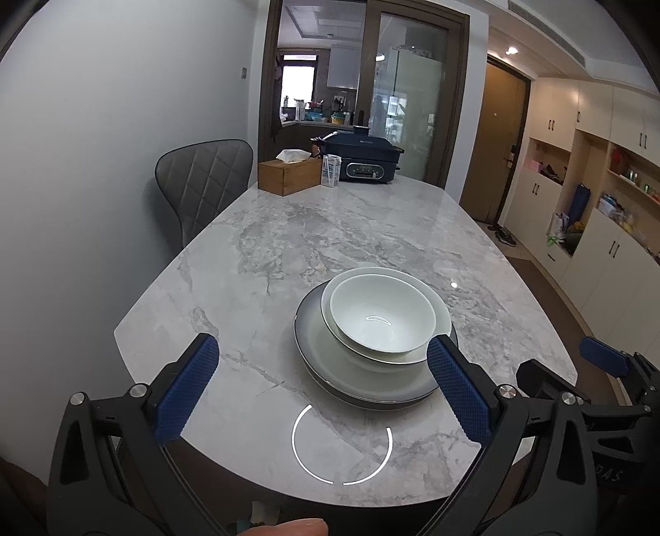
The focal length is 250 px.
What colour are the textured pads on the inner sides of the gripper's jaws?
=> The pads are dark blue.
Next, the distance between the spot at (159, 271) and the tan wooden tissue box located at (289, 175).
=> ~0.726 meters.
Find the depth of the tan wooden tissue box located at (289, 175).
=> ~0.726 meters.
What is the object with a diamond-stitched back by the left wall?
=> It is a chair.
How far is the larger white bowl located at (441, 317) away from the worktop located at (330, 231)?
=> ~0.368 meters.
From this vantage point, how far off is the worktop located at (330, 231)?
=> ~0.607 meters.
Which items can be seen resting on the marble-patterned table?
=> A stack of bowls and plates, a tissue box, a small patterned item beside it and a dark appliance are on the table.
